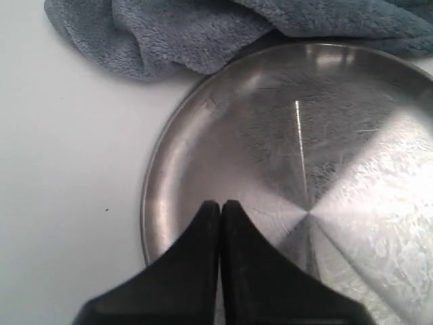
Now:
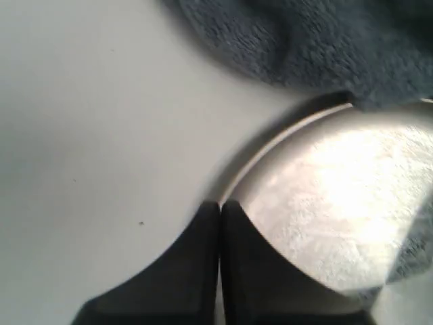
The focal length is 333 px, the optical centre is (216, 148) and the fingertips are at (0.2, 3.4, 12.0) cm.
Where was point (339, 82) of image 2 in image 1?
[161, 57]
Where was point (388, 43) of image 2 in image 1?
[189, 20]
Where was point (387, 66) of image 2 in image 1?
[187, 34]
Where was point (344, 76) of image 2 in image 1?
[161, 52]
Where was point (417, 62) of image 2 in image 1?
[213, 23]
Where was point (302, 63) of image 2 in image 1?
[143, 56]
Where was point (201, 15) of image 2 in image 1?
[91, 53]
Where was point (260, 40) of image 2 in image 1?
[126, 53]
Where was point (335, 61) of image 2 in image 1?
[152, 45]
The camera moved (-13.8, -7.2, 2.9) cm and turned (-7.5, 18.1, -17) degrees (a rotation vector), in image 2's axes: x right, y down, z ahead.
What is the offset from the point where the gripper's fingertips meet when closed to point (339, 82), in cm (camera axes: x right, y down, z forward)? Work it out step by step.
Match in image 1: (161, 57)
Lens distortion: small
Corrected for the turn = (161, 57) rotated by (7.5, -18.1, 17) degrees = (81, -35)
Parallax in x = 81 - 339 = -258 px
Pixels from centre = 81 - 216 = -135 px
Depth = (focal length · move right - pixels from centre · move ahead) / parallax = (333 · (-13.8) - (-135) · 2.9) / (-258) = (-4595.4 - (-391.5)) / (-258) = -4203.9 / (-258) = 16.3 cm
Right of the camera = (x - centre x) · depth / focal length = (339 - 216) · 16.3 / 333 = 6.0 cm
Down from the camera = (y - centre y) · depth / focal length = (82 - 148) · 16.3 / 333 = -3.2 cm
From the fingertips = (right, down, depth) - fingertips = (6.0, -3.2, 16.3) - (0.2, 3.4, 12.0) = (5.8, -6.6, 4.3) cm
Between the fingers? no
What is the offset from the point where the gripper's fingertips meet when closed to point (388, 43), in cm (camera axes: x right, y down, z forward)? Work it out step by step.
Match in image 1: (189, 20)
Lens distortion: small
Corrected for the turn = (189, 20) rotated by (7.5, -18.1, 17) degrees = (125, -62)
Parallax in x = 125 - 388 = -263 px
Pixels from centre = 125 - 216 = -91 px
Depth = (focal length · move right - pixels from centre · move ahead) / parallax = (333 · (-13.8) - (-91) · 2.9) / (-263) = (-4595.4 - (-263.9)) / (-263) = -4331.5 / (-263) = 16.5 cm
Right of the camera ≈ 8.4 cm
Down from the camera ≈ -5.1 cm
From the fingertips = (right, down, depth) - fingertips = (8.4, -5.1, 16.5) - (0.2, 3.4, 12.0) = (8.2, -8.5, 4.5) cm
Between the fingers? no
